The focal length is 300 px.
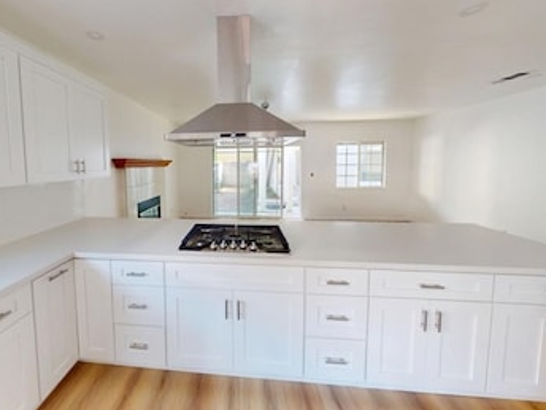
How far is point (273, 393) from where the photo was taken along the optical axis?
1970 mm

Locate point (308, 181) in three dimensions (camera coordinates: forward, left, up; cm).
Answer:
(724, -66, 59)

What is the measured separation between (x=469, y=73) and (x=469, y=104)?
2297 mm

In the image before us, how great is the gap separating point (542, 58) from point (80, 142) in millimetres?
4043

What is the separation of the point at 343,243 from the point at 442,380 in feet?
2.96

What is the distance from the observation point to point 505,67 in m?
3.27

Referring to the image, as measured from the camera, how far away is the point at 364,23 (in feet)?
6.53

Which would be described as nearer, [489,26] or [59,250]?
[59,250]

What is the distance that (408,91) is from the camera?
422 centimetres

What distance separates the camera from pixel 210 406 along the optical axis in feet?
5.97

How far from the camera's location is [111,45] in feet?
6.46

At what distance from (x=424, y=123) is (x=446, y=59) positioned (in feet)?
14.1

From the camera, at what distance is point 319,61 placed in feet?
8.91

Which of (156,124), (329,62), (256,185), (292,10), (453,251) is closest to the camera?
(292,10)

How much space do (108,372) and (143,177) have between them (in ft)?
10.1

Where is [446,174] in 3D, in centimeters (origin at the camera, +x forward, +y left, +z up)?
(631, -310, 65)

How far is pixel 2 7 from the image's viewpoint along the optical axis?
1.35 metres

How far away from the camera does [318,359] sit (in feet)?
6.61

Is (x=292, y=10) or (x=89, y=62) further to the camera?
(x=89, y=62)

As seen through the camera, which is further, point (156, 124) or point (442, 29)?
point (156, 124)

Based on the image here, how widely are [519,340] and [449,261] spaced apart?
0.55 meters

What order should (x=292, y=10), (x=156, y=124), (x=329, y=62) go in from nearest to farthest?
(x=292, y=10) → (x=329, y=62) → (x=156, y=124)

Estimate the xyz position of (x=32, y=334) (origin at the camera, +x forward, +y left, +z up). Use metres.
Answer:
(1.49, 1.31, -0.69)
